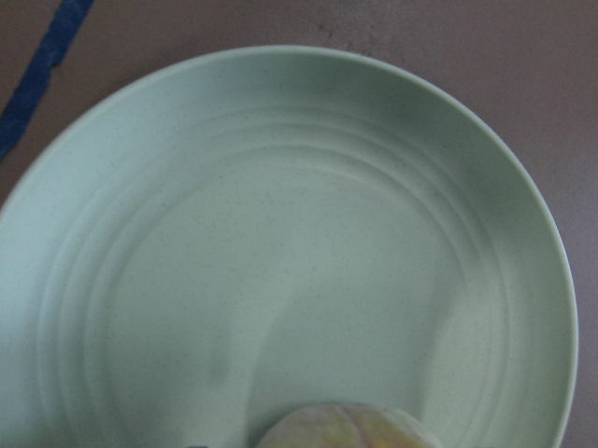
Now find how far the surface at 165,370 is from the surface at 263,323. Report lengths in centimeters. I get 4.2 centimetres.
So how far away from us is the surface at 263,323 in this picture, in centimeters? Looks like 17.7 centimetres.
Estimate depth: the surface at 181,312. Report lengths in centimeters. It's about 17.0 centimetres away.
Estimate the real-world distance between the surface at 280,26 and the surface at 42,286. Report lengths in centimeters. Straight line: 13.7 centimetres.
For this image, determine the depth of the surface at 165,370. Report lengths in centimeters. 16.9 centimetres.
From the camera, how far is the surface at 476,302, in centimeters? The depth is 18.7 centimetres.
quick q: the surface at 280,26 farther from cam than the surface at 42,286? Yep
